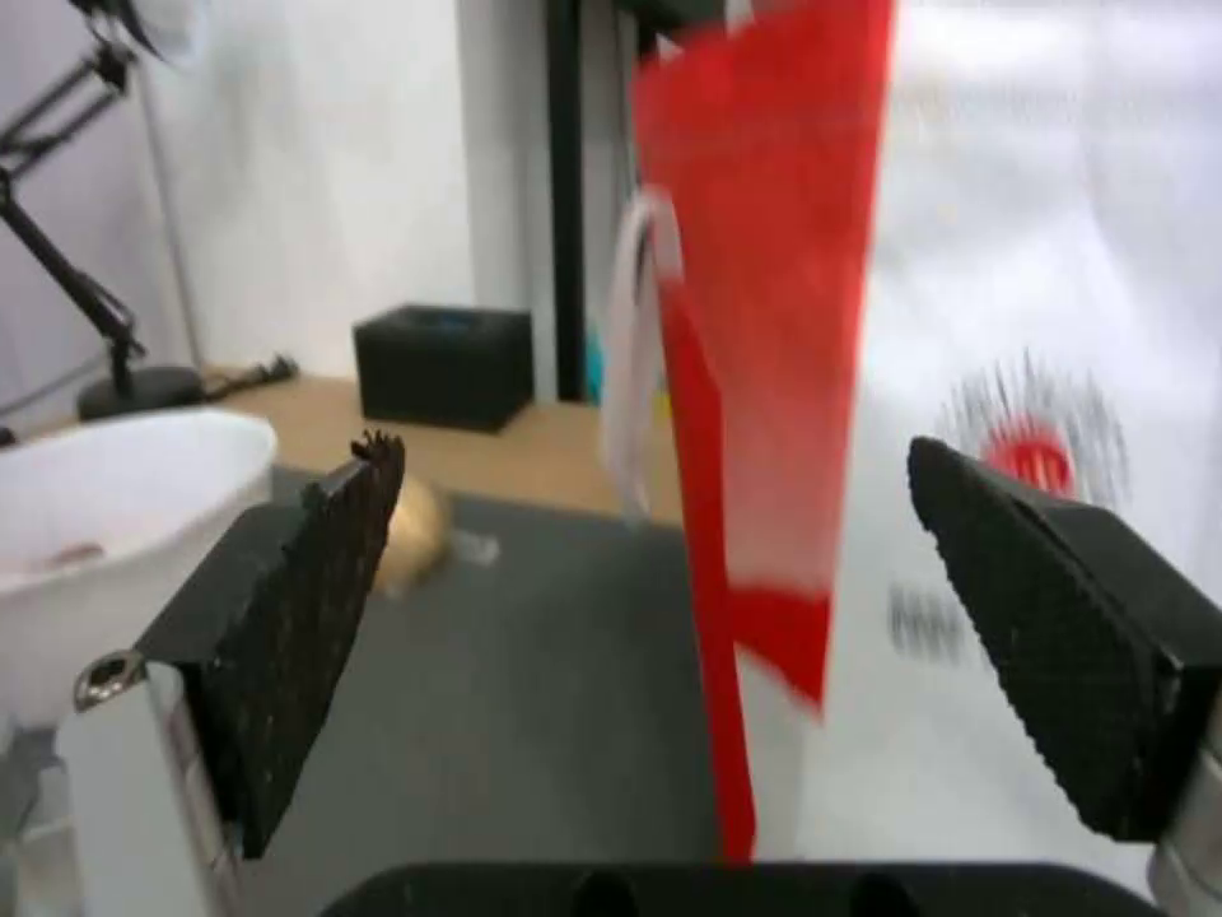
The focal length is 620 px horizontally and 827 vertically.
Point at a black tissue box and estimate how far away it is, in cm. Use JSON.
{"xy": [443, 367], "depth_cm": 77.2}
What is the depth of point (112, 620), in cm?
39.4
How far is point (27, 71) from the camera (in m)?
0.948
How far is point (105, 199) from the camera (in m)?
0.977
